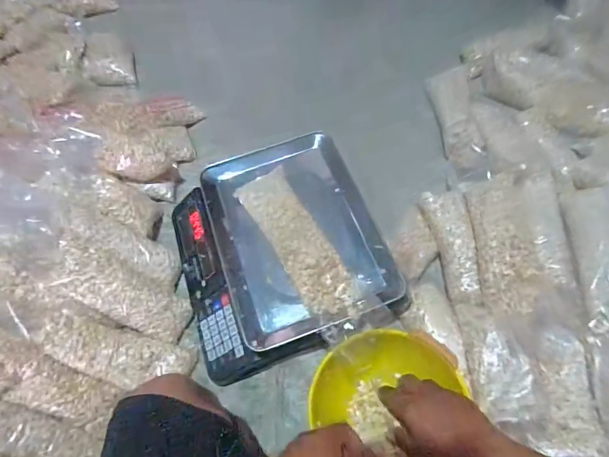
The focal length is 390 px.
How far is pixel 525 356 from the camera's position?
526mm

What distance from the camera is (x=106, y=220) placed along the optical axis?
0.662 metres

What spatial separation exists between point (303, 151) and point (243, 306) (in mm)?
295

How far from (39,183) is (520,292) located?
798mm

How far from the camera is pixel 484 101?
33.16 inches

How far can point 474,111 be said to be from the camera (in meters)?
0.825

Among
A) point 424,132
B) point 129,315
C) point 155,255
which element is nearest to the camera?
point 129,315

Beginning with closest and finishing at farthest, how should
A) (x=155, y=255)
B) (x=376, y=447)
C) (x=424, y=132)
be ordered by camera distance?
(x=376, y=447) → (x=155, y=255) → (x=424, y=132)

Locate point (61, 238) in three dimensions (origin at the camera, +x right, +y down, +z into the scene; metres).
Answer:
(-0.390, 0.016, 0.618)

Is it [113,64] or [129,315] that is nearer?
[129,315]

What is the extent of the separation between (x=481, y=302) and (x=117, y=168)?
2.174 ft

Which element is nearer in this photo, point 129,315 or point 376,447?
point 376,447

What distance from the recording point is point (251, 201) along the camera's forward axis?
1.999ft

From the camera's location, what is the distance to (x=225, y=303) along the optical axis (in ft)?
2.001

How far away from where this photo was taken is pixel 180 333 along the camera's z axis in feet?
2.139

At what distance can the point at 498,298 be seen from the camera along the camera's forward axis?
0.565m

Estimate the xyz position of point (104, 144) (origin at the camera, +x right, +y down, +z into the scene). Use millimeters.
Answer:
(-362, -153, 699)

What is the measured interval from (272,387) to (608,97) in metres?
0.941

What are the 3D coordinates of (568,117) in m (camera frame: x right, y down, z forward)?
(0.614, -0.259, 0.898)

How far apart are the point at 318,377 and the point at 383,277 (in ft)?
0.558

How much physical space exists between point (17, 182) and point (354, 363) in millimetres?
626

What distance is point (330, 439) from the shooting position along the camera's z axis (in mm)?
423
